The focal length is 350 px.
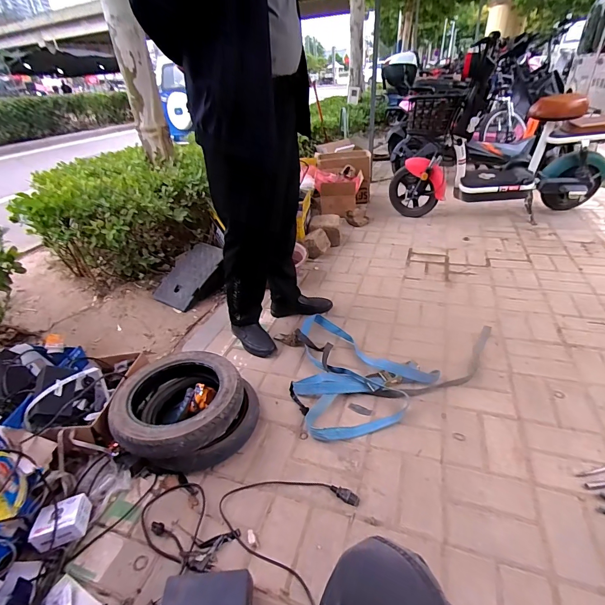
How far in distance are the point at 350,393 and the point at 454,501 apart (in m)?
0.40

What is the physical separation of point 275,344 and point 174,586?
0.77 m

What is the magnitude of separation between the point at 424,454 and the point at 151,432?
2.322 ft

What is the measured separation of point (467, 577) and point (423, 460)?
0.26 metres

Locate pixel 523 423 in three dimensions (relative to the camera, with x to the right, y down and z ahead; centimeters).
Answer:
(62.2, 34.0, 99.2)

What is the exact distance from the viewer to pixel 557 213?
227.1 centimetres

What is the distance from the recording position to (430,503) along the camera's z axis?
2.727ft

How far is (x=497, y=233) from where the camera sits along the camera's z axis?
2.08 meters

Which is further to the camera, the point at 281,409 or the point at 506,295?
the point at 506,295

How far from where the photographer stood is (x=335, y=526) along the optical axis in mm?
803

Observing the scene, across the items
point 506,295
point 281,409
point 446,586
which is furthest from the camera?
point 506,295

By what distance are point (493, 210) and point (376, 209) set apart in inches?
29.68

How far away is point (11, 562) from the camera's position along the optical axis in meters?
0.73

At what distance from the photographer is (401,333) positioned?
137.5cm

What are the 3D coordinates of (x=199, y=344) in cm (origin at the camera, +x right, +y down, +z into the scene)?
(-40.5, 16.5, 138.8)

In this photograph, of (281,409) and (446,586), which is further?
(281,409)

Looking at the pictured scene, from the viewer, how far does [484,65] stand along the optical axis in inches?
69.78

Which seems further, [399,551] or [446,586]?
[446,586]

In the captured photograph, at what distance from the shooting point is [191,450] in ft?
2.93

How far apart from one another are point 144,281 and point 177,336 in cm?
43.6

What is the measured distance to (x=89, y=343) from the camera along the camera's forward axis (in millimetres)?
1418

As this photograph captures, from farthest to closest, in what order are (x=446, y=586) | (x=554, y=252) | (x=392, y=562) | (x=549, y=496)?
(x=554, y=252) > (x=549, y=496) > (x=446, y=586) > (x=392, y=562)

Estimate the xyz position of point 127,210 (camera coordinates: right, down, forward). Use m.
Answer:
(-0.776, -0.407, 1.561)
